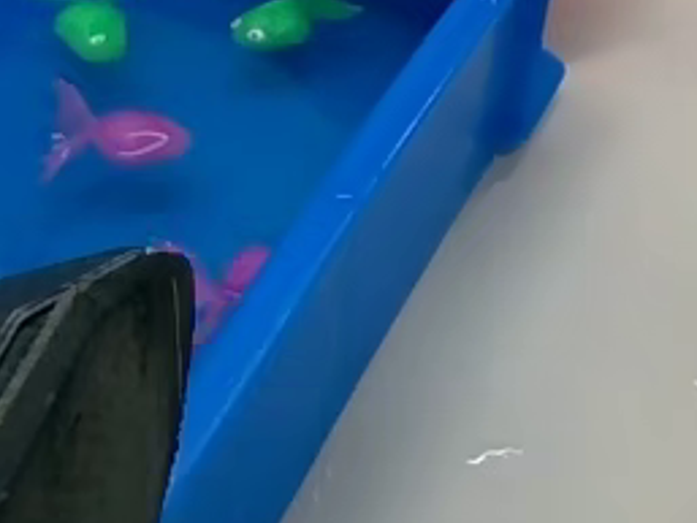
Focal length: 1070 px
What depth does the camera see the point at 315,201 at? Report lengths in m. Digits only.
0.194

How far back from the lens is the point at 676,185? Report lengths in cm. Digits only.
30.1

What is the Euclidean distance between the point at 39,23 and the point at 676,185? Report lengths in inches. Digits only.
7.4

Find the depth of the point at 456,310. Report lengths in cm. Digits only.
27.1

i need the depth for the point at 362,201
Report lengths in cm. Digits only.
19.4

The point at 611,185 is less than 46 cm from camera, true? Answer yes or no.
Yes

